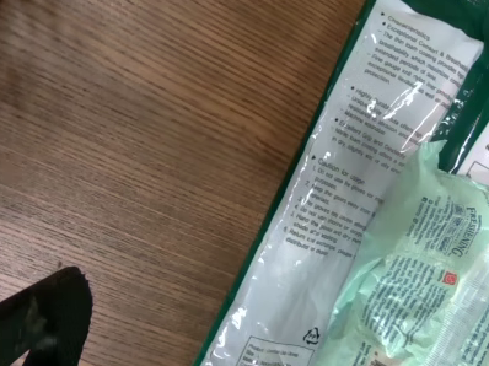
1. Where should a robot be, right or left of the pale green packet at x=451, y=232, to push it away from the side edge of the picture it's nearest?
right
2. If the camera wanted to lean toward the green glove package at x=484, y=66, which way would it lean, right or left?
right
3. In the camera's view, which way, left or right, should the green glove package be pushed to move it away from the gripper?
right
